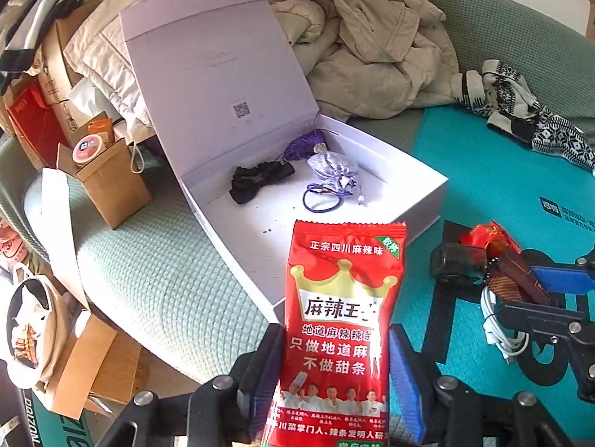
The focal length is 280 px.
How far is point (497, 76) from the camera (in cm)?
46.0
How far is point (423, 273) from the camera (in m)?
0.274
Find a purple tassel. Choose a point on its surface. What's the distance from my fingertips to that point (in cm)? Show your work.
Where the fingertips would meet: pixel (334, 326), depth ≈ 13.1 cm
Purple tassel: pixel (300, 148), depth ≈ 36.5 cm
Forward = object depth - fingertip depth = 36.5 - 13.1 = 23.4 cm
Right of the fingertips ≈ -4.8 cm
Down from the fingertips ≈ -18.3 cm
Total distance = √(forward² + right² + down²) = √(23.4² + (-4.8)² + (-18.3)²) = 30.1 cm
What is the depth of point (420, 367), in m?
0.083
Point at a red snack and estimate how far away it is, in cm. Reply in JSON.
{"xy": [328, 420], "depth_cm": 9.2}
